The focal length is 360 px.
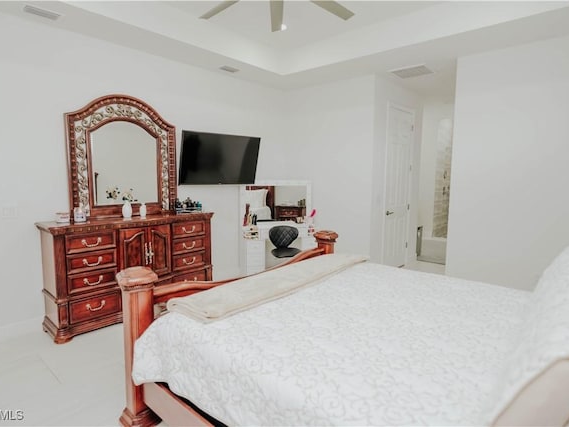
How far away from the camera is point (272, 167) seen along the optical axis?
517cm

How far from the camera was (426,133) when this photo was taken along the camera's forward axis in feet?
24.3

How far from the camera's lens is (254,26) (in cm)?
370

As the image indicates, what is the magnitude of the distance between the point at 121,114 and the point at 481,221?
385 cm

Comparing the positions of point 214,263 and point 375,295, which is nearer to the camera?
point 375,295

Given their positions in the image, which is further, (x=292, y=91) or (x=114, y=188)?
(x=292, y=91)

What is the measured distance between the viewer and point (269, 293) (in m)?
1.90

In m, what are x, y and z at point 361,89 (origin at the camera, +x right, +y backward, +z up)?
(0.96, -4.50, 1.55)

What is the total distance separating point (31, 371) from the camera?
242 centimetres

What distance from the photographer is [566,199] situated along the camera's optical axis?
3371 millimetres

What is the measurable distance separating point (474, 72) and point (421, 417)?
12.4 ft

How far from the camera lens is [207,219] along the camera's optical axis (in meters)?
3.85

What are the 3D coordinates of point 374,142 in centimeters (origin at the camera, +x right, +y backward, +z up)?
(112, -450, 89)

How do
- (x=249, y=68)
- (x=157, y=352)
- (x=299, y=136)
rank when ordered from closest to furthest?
1. (x=157, y=352)
2. (x=249, y=68)
3. (x=299, y=136)

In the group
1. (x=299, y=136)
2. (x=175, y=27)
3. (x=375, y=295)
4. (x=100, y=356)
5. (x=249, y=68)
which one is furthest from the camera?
(x=299, y=136)

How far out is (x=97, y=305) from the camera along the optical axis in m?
3.03

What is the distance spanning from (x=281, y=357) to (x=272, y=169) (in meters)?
4.04

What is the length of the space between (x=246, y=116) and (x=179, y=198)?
58.0 inches

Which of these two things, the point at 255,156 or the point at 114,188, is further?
the point at 255,156

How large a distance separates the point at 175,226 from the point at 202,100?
1613mm

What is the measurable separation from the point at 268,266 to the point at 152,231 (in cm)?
178

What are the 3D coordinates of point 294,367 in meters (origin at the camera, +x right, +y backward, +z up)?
(0.03, -1.25, -0.54)

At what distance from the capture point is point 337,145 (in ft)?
15.7
